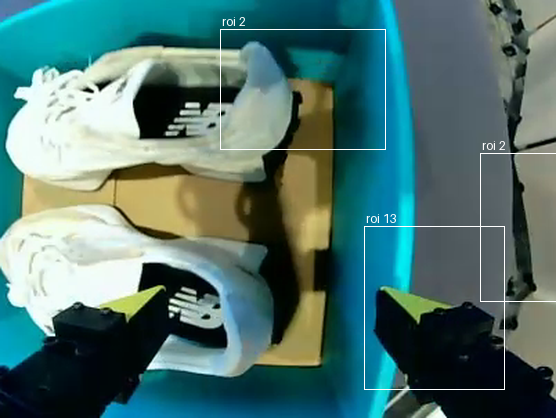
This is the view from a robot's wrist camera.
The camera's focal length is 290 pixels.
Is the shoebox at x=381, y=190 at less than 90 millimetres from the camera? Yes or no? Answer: No.
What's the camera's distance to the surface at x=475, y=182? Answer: Around 276 millimetres.
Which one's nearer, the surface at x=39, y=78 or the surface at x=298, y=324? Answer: The surface at x=39, y=78.
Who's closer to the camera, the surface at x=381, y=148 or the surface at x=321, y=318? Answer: The surface at x=381, y=148.
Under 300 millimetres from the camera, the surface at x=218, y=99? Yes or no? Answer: Yes.
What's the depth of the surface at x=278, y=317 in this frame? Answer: Around 261 millimetres.
